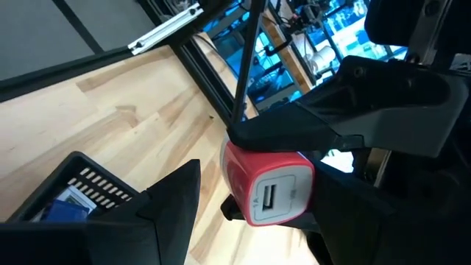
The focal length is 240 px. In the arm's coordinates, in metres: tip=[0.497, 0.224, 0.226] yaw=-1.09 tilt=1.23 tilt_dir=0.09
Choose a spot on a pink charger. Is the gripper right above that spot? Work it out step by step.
Pink charger: pixel (268, 177)
Going straight down, the gripper lands at: (257, 171)
Offset right in the image ≈ -0.012 m (as if seen from straight overhead; perspective puts the point's pixel right of the landing spot)
Offset up in the image ≈ -0.014 m
Image right, in the arm's axes = (cos(yaw), sin(yaw)) = (cos(-1.09), sin(-1.09)) = (0.462, -0.887)
Image up, in the arm's axes = (-sin(yaw), cos(yaw)) = (0.887, 0.462)
Move = offset right × image right + offset up × image up = -0.012 × (0.462, -0.887) + (-0.014) × (0.887, 0.462) = (-0.018, 0.004) m
Target = tip + move = (0.497, 0.224) + (-0.018, 0.004) = (0.479, 0.228) m
Length of the move = √((-0.018)² + 0.004²) = 0.018 m
Lined up (within 0.02 m)? 0.018 < 0.02, so yes
